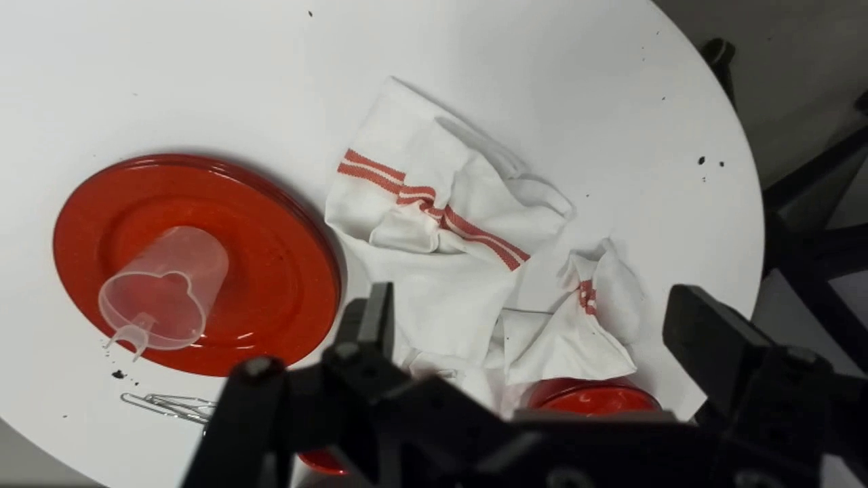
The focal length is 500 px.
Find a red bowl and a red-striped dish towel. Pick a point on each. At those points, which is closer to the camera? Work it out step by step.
Red bowl: at (586, 397), depth ≈ 53.3 cm
Red-striped dish towel: at (438, 214), depth ≈ 44.5 cm
Depths: 44.5 < 53.3
Closer: red-striped dish towel
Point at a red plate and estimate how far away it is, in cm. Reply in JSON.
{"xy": [152, 194], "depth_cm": 42.2}
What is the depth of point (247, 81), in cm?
39.6
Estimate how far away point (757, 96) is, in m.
1.087
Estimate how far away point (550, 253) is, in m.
0.480
